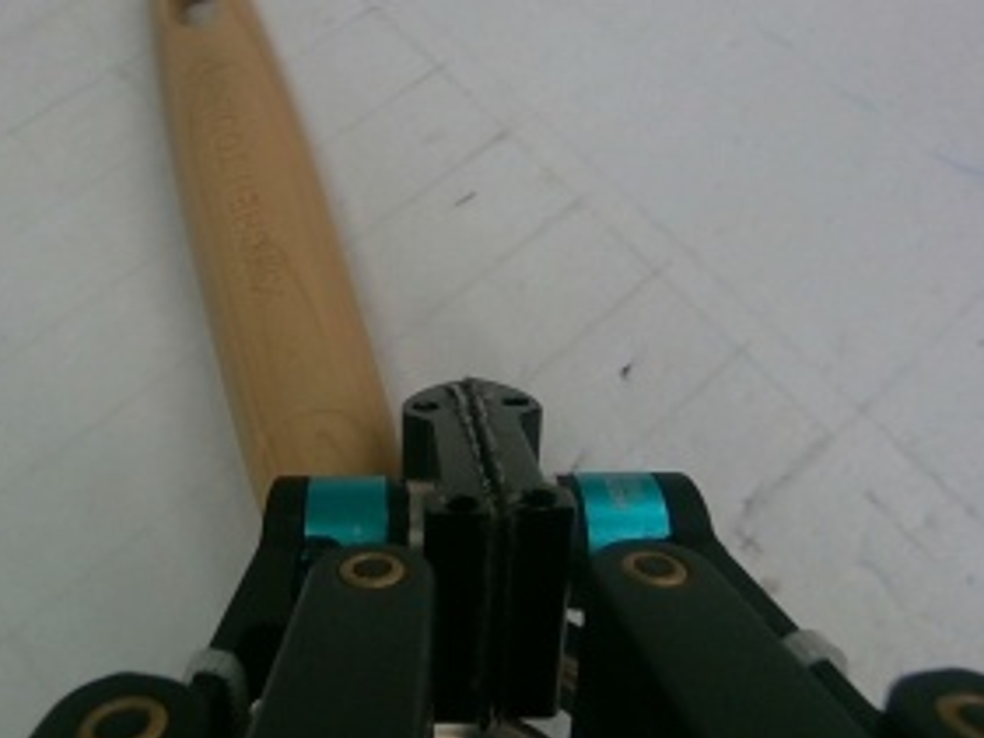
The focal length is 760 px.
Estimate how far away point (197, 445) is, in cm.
11.9
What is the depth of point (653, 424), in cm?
12.1
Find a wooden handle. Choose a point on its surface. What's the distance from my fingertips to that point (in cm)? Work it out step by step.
Where the fingertips would meet: pixel (444, 463), depth ≈ 11.2 cm
Wooden handle: pixel (316, 428), depth ≈ 9.9 cm
Ahead = object depth − fingertip depth = 9.9 − 11.2 = -1.3 cm
Right of the fingertips ≈ -1.8 cm
Down from the fingertips ≈ -0.5 cm
Total distance = √(ahead² + right² + down²) = √((-1.3)² + (-1.8)² + (-0.5)²) = 2.3 cm
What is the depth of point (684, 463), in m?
0.119
